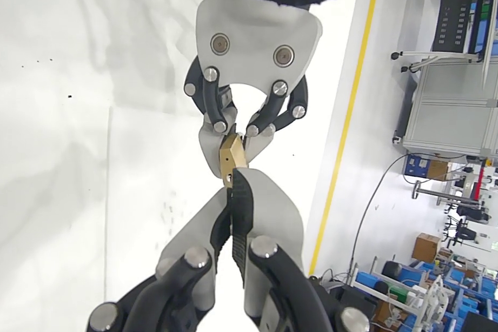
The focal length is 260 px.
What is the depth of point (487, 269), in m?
5.51
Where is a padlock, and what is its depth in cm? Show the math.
Location: (231, 155)
Edges: (219, 161), (245, 158)
Apparent size = sqrt((245 - 219)**2 + (161 - 158)**2) = 26 px
Real size ~ 1.9 cm
Distance = focal length * real size / apparent size = 260 * 1.9 / 26 = 19.0 cm
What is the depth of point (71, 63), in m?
0.22
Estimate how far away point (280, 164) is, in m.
0.44
